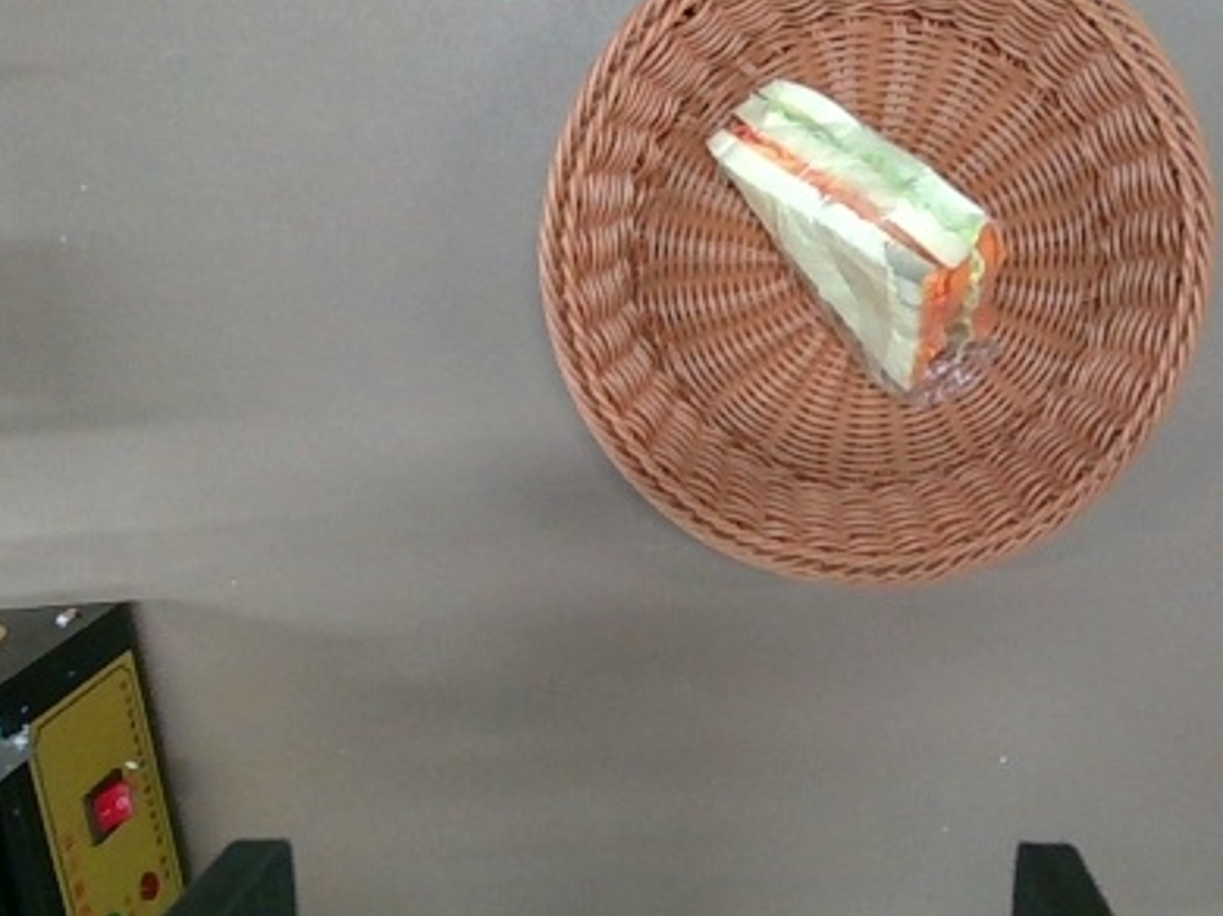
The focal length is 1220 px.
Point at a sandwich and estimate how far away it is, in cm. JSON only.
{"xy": [854, 227], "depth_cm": 47.2}
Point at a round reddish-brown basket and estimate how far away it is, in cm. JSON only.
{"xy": [688, 421], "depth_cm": 57.6}
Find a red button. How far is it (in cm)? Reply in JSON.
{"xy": [98, 804], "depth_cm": 56.8}
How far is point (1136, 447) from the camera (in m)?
0.542
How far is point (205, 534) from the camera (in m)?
0.613
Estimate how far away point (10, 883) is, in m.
0.513
